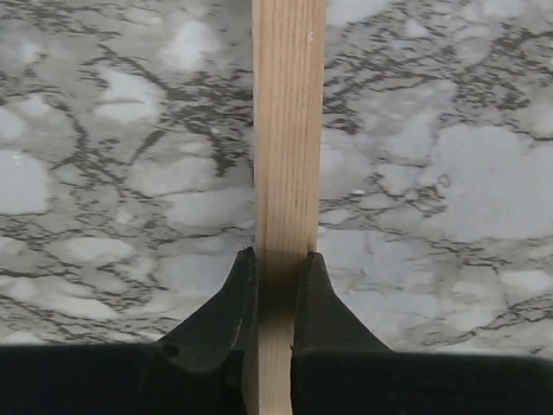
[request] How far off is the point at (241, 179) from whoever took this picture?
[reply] 15 cm
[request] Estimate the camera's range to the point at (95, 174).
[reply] 14 cm
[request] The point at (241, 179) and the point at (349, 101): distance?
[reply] 4 cm
